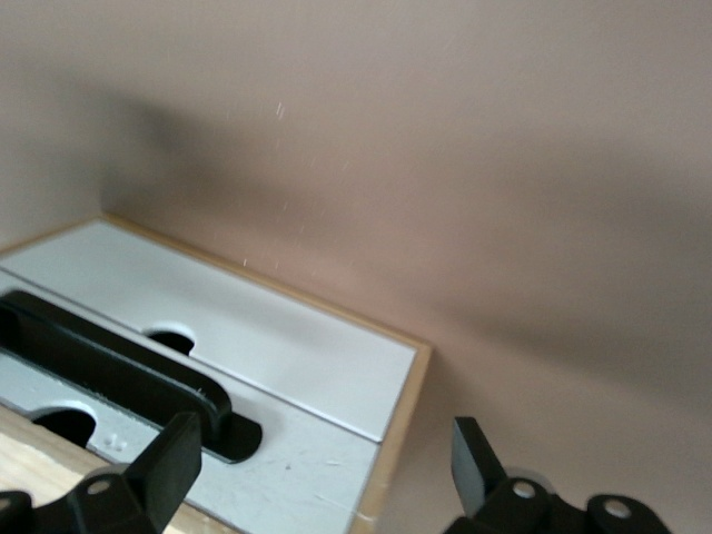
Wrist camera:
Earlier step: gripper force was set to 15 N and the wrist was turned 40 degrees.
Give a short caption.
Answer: A robot gripper near a white, wood-edged unit with a black handle.
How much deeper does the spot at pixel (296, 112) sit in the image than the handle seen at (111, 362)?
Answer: 6.2 cm.
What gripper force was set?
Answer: 15 N
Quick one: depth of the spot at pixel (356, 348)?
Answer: 32.4 cm.
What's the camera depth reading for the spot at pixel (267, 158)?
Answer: 33.0 cm.
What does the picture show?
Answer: Two black gripper fingers are in front of white panels with wooden edging, a black handle and dark cutouts, beside a plain pinkish-beige surface.
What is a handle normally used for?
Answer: Gripping to pull or open something
